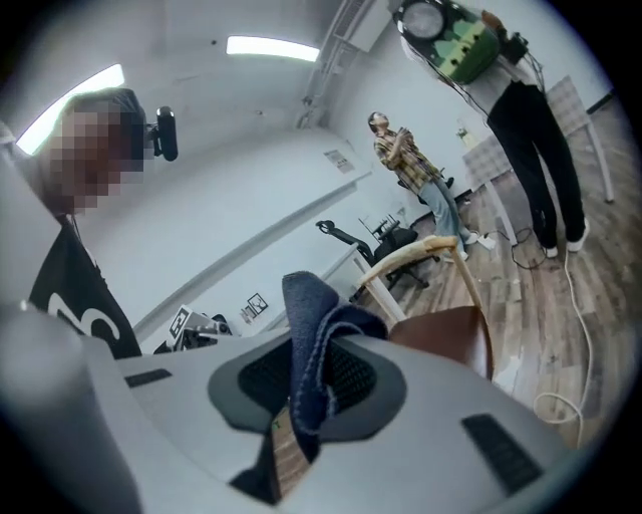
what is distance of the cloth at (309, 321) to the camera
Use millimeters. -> 86 millimeters, roughly.
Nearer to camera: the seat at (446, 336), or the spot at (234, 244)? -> That's the seat at (446, 336).
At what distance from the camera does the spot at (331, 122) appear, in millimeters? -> Around 2655 millimeters.
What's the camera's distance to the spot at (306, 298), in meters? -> About 0.093 meters from the camera.
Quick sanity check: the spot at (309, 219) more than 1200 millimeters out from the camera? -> yes
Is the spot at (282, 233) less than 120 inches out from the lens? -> yes
